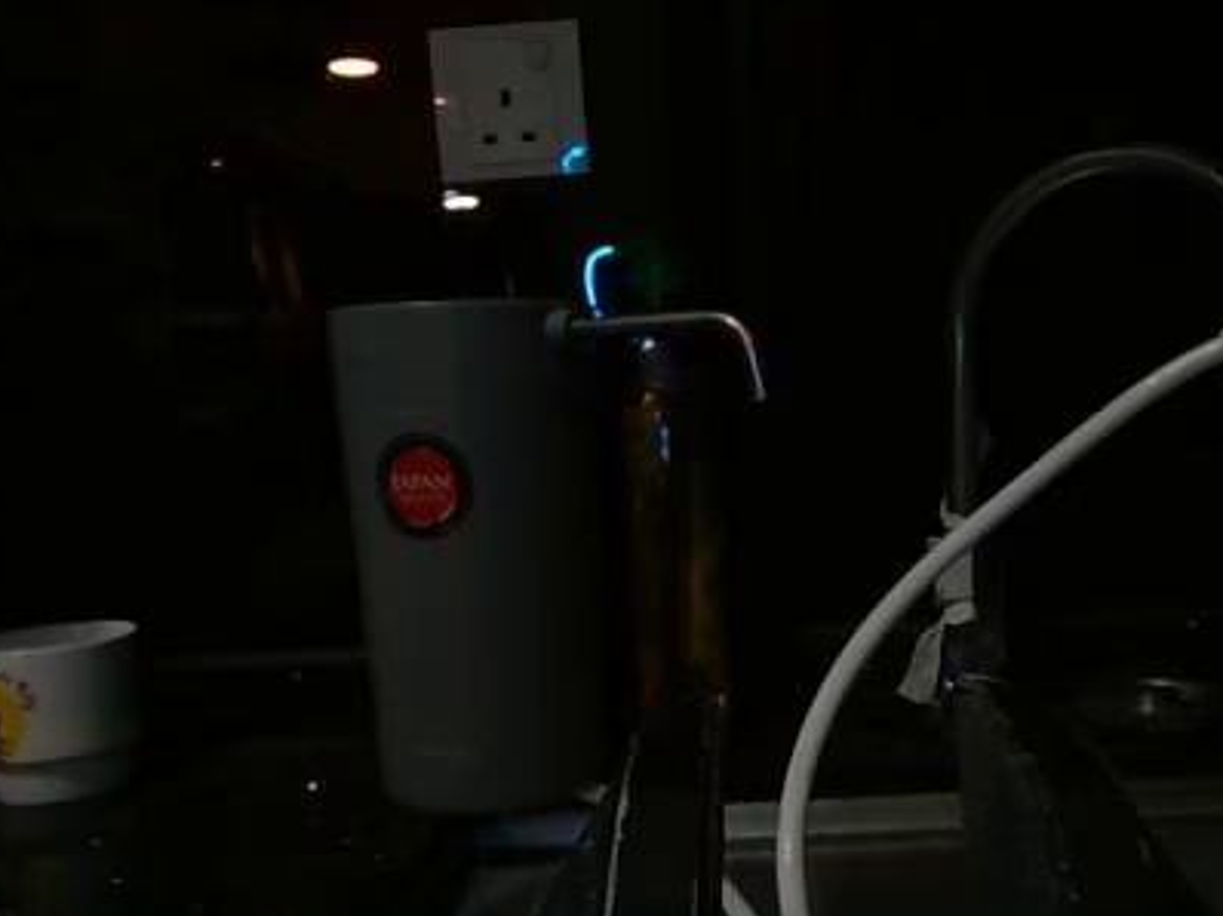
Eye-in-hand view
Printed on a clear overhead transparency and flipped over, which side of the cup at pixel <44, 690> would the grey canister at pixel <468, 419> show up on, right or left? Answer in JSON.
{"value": "left"}
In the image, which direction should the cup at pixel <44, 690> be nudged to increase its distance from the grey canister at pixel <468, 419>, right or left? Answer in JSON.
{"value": "left"}
